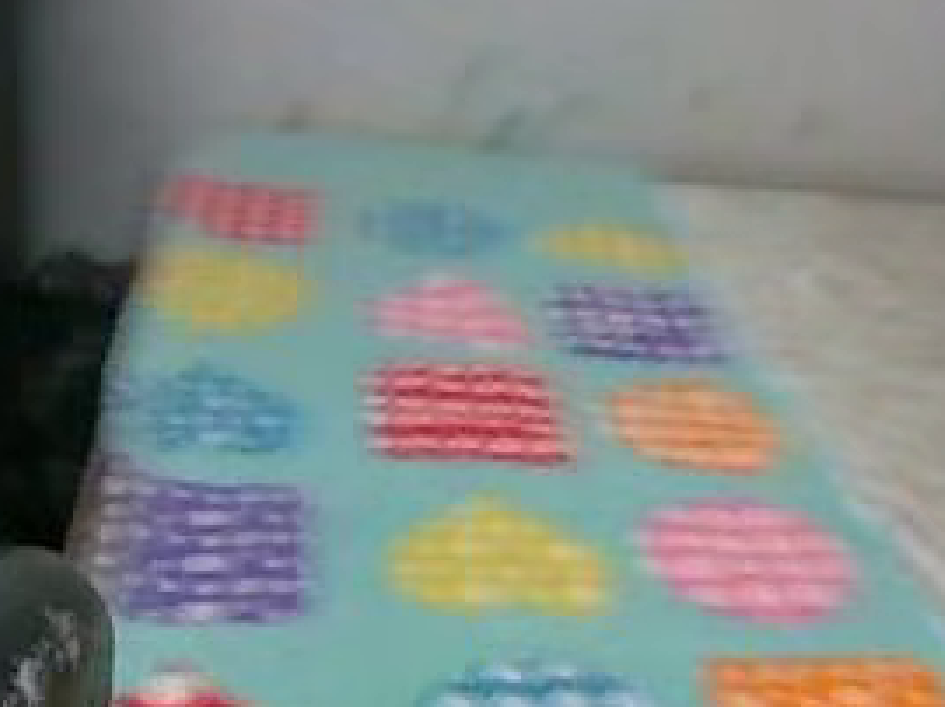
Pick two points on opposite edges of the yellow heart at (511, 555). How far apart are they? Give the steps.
True span ≈ 12.1 cm
Edge pixels: (393, 552), (600, 558)
Span in the image = √((600 − 393)² + (558 − 552)²) = 207 px
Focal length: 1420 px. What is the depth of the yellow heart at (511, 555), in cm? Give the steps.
Depth = focal length × true span / span in the image = 1420 × 12.1 / 207 = 83.0 cm
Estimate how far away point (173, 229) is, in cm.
115.3
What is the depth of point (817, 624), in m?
0.801
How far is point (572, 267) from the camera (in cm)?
121.5
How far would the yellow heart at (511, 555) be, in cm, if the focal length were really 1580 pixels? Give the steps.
Depth = focal length × true span / span in the image = 1580 × 12.1 / 207 = 92.4 cm
